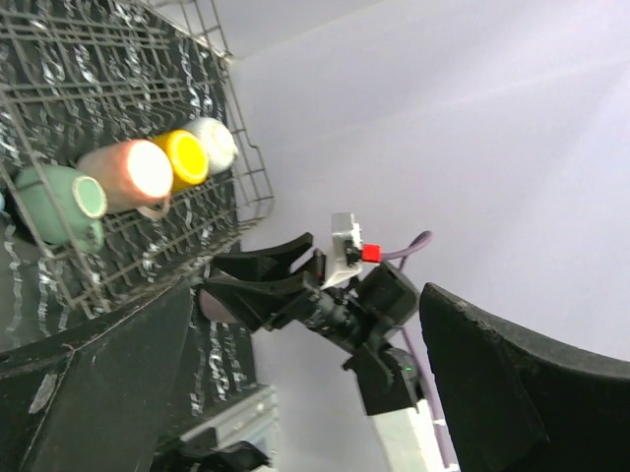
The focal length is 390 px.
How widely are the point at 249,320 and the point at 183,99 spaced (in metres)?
0.48

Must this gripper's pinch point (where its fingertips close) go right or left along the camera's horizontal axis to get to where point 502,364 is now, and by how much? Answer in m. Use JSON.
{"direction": "right", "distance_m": 0.044}

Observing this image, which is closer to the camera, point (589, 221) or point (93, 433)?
point (93, 433)

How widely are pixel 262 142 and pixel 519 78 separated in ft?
1.65

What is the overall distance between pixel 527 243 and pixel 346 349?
351 millimetres

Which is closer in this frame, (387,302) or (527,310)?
(387,302)

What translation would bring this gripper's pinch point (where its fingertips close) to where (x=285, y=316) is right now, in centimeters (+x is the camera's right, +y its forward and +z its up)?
(-2.3, 28.0, -6.7)

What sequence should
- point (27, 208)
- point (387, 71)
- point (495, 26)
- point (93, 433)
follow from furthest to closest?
point (387, 71), point (495, 26), point (27, 208), point (93, 433)

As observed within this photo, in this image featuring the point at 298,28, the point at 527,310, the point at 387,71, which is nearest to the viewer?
the point at 527,310

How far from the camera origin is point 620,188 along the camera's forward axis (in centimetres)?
54.9

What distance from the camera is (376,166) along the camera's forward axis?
73.2 cm

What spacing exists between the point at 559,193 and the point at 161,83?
67.7cm

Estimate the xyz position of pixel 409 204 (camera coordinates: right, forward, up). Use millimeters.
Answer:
(183, 700, 63)

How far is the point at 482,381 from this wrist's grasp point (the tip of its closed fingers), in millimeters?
73

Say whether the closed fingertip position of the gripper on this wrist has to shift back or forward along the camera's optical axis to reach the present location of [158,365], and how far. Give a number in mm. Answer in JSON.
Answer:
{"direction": "back", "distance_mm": 31}

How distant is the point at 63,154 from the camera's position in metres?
0.49

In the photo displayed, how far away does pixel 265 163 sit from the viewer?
843 mm

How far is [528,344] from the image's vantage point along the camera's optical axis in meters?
0.08

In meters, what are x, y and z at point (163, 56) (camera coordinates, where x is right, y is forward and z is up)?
(-0.258, 0.685, 0.326)

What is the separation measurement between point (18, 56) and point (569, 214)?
30.63 inches

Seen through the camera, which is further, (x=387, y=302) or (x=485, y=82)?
(x=485, y=82)

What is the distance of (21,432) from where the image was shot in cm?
6.3

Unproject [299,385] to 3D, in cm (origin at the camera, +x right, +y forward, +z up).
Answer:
(-1.7, 80.0, -30.6)

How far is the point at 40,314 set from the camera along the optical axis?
443mm

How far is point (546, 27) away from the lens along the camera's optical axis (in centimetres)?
60.8

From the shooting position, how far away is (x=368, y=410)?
42.4 cm

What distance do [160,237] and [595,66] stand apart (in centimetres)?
71.6
